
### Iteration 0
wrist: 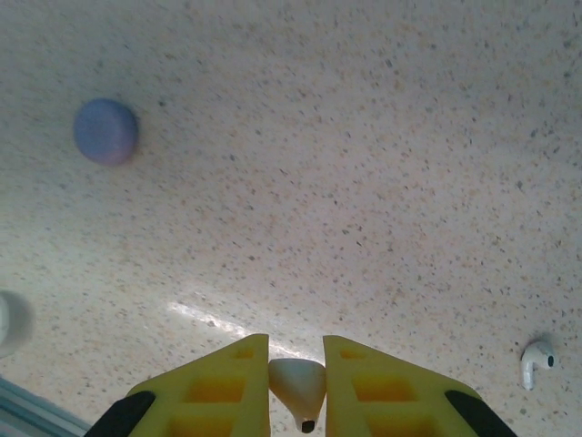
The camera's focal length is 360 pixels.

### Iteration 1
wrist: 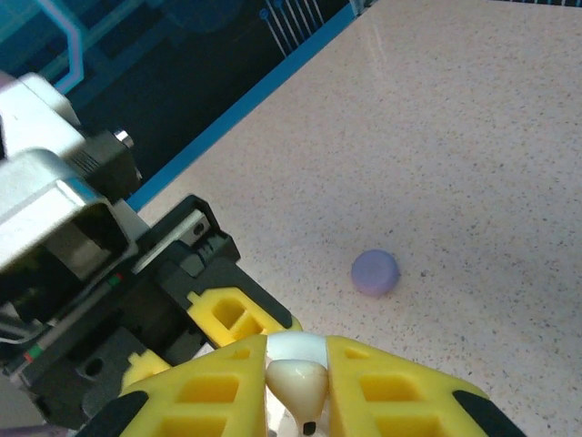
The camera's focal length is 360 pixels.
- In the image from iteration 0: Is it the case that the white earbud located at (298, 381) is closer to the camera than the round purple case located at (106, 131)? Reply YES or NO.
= YES
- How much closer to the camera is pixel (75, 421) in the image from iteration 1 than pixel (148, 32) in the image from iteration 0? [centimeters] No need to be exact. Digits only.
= 13
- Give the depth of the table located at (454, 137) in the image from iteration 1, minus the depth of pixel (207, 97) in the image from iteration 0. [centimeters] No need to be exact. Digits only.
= 18
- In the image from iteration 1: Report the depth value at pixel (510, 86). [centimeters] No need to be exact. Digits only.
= 45
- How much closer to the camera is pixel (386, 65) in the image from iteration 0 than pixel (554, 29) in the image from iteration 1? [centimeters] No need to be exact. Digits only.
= 24
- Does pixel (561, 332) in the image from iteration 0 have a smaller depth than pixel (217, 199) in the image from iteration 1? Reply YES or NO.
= YES
